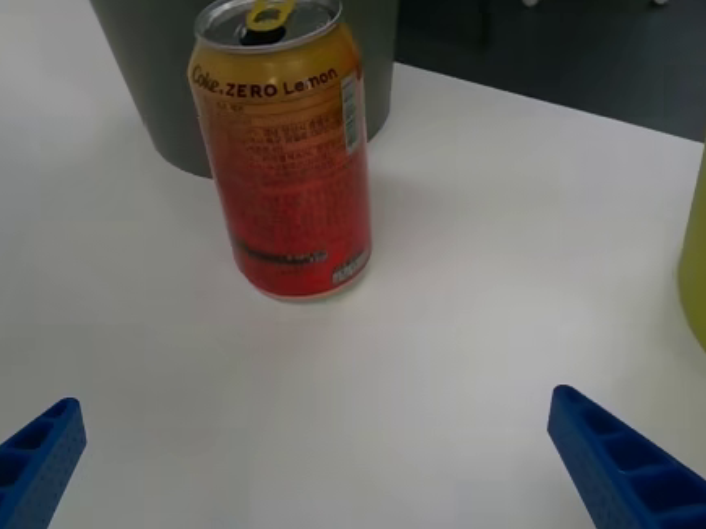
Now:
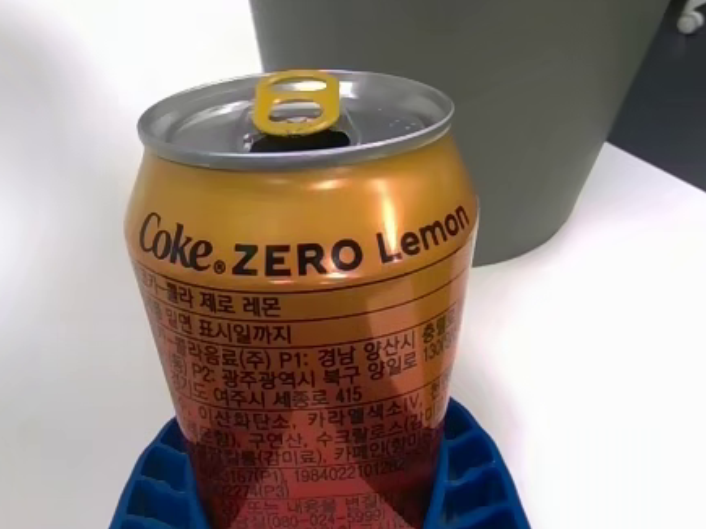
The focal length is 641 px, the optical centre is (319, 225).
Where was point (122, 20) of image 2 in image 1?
out of view
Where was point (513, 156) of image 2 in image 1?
hidden
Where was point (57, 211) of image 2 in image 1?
out of view
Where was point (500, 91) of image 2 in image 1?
hidden
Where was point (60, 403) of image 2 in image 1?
out of view
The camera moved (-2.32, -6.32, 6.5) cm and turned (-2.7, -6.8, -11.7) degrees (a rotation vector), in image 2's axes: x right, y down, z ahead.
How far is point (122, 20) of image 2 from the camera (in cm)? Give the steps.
Same point in image 1: out of view, so can't triangulate
Depth by eye ≈ 49.9 cm
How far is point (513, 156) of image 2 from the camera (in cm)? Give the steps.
Same point in image 1: hidden, so can't triangulate
Depth by eye ≈ 25.8 cm
